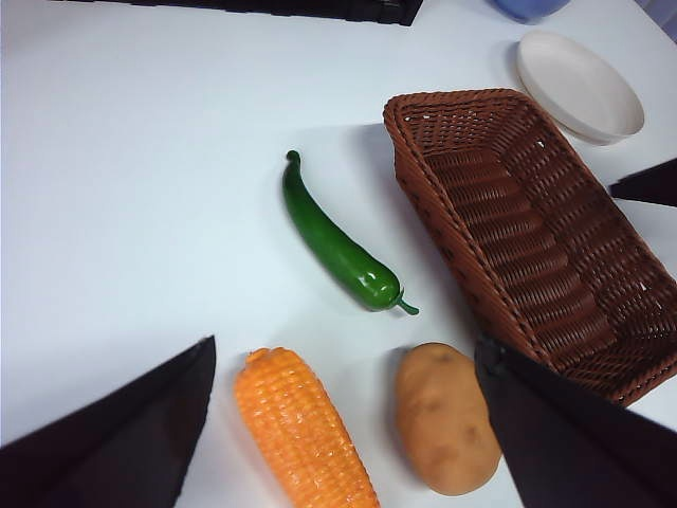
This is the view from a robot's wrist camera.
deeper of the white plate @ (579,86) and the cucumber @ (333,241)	the white plate
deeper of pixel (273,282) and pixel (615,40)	pixel (615,40)
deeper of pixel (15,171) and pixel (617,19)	pixel (617,19)
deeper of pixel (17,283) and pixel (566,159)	pixel (566,159)
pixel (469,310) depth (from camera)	0.408 m
